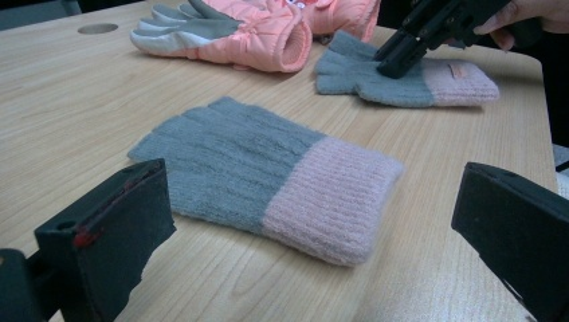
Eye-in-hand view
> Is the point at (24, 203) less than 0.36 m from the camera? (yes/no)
yes
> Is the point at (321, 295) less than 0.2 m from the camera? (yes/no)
yes
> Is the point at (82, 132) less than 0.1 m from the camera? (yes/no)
no
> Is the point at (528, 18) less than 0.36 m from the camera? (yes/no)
yes
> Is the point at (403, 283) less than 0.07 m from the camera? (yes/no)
no
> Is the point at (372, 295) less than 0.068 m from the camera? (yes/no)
no
